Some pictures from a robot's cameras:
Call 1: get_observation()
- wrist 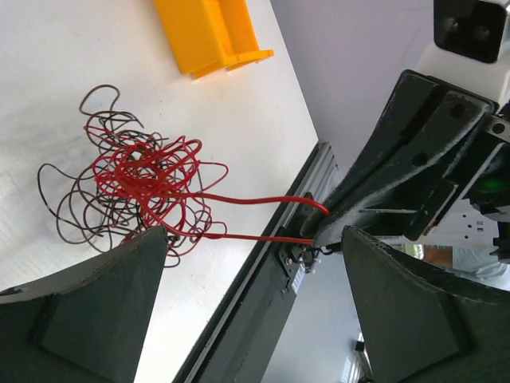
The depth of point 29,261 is 26.1 centimeters.
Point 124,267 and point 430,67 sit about 21.0 centimeters from each other.
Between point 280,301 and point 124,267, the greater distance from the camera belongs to point 280,301.
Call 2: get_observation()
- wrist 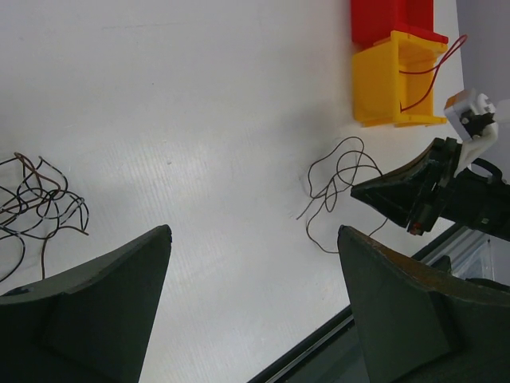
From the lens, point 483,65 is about 66.8 centimeters away.
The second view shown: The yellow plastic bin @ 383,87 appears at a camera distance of 43.3 centimeters.
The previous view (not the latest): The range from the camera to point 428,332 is 7.4 centimeters.
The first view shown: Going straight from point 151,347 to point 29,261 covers 16.2 centimeters.
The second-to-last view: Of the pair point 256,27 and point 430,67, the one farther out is point 256,27.
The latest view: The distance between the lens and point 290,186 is 42.7 centimeters.
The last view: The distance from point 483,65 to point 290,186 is 57.3 centimeters.
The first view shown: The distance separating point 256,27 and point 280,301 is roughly 51.7 centimeters.
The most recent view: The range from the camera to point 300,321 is 45.3 centimeters.
